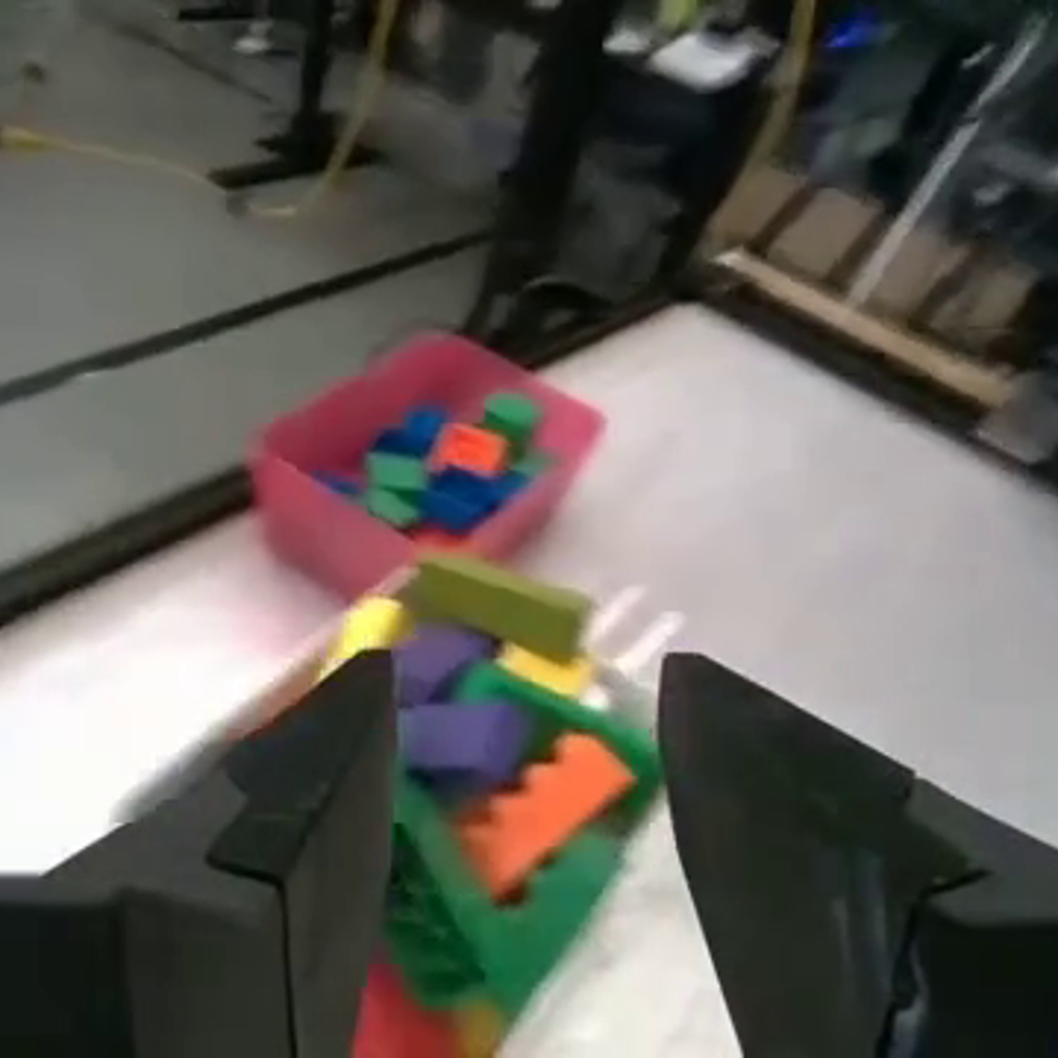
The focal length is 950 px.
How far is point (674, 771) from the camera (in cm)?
9.8
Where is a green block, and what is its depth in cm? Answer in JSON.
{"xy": [462, 592], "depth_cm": 39.0}
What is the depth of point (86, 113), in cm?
297.8
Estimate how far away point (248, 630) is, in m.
0.462
